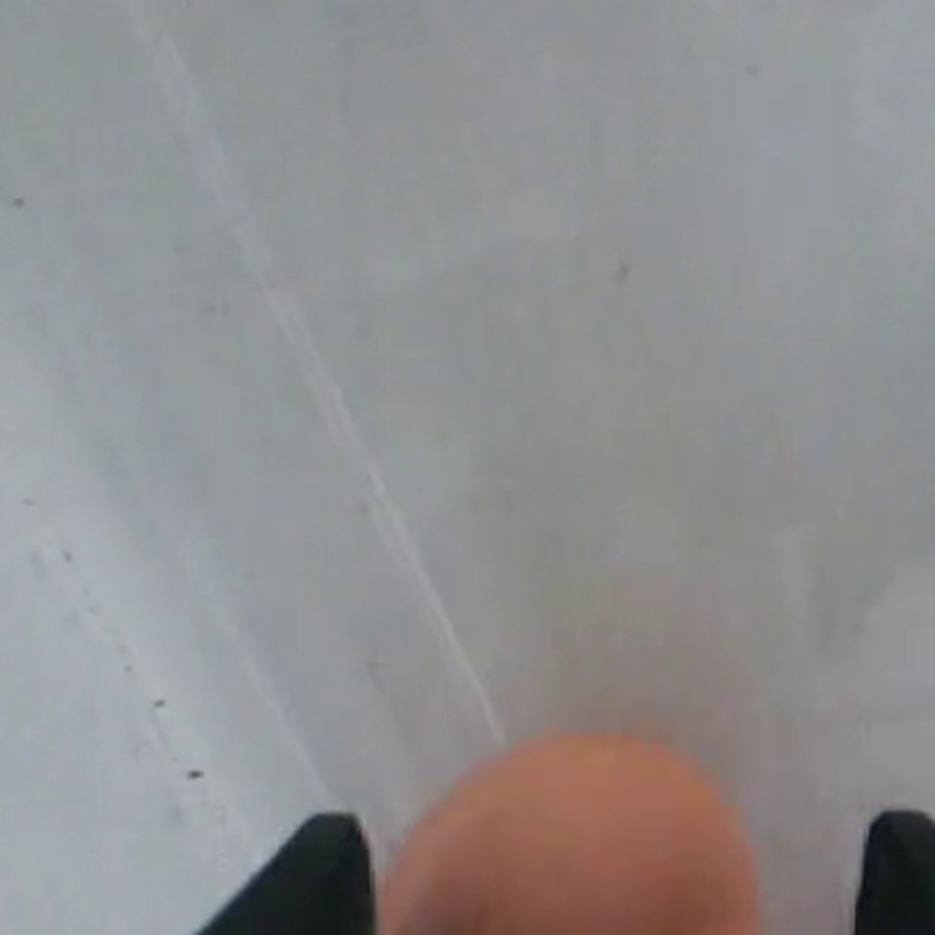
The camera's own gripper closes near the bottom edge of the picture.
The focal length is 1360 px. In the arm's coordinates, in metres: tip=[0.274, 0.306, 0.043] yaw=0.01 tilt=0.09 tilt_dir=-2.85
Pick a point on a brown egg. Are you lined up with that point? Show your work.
Brown egg: at (566, 908)
Spot straight below the gripper: (628, 859)
Error right in the picture: about -0.005 m
Error up in the picture: about -0.004 m
Picture right, in the arm's axes = (cos(yaw), sin(yaw)) = (cos(0.01), sin(0.01)) = (1.000, 0.010)
Picture up, in the arm's axes = (-sin(yaw), cos(yaw)) = (-0.010, 1.000)
Move = error right * picture right + error up * picture up = -0.005 * (1.000, 0.010) + (-0.004) * (-0.010, 1.000) = (-0.005, -0.004) m
Target = tip + move = (0.274, 0.306) + (-0.005, -0.004) = (0.269, 0.302) m
Length of the move = sqrt((-0.005)^2 + (-0.004)^2) = 0.006 m
Lined up (within 0.02 m)? 0.006 < 0.02, so yes
